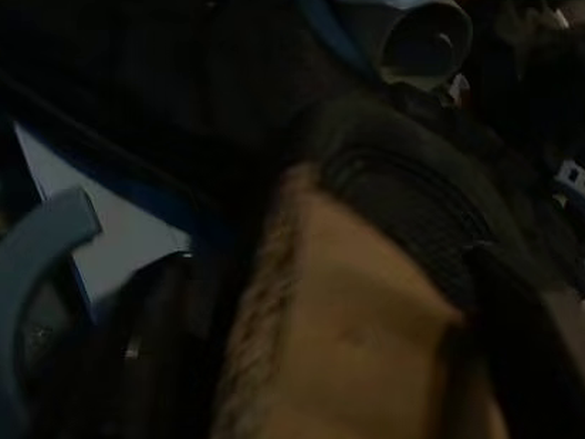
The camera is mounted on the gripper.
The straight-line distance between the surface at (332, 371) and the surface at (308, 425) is 1 centimeter.
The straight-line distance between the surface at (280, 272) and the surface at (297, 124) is 5 centimeters.
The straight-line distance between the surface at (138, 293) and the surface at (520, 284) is 6 centimeters.
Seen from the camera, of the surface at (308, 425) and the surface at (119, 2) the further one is the surface at (119, 2).
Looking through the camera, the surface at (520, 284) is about 9 centimeters away.
